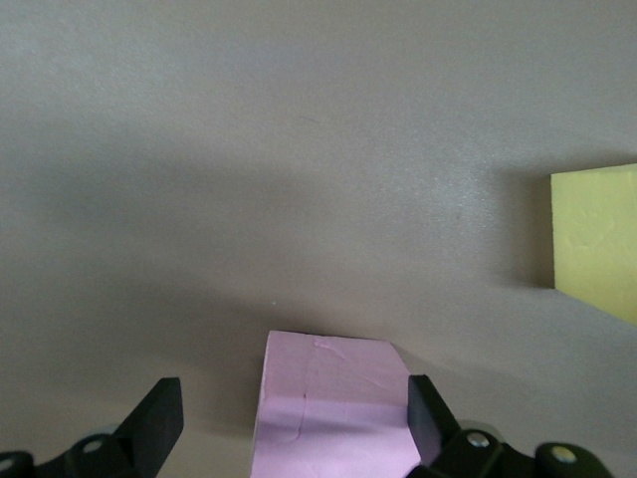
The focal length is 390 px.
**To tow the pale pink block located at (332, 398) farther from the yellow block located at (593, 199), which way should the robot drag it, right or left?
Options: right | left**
left

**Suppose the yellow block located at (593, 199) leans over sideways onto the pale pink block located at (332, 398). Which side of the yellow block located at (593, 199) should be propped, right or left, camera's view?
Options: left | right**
left

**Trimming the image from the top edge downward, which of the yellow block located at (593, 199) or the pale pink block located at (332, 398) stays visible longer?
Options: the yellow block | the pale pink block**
the pale pink block

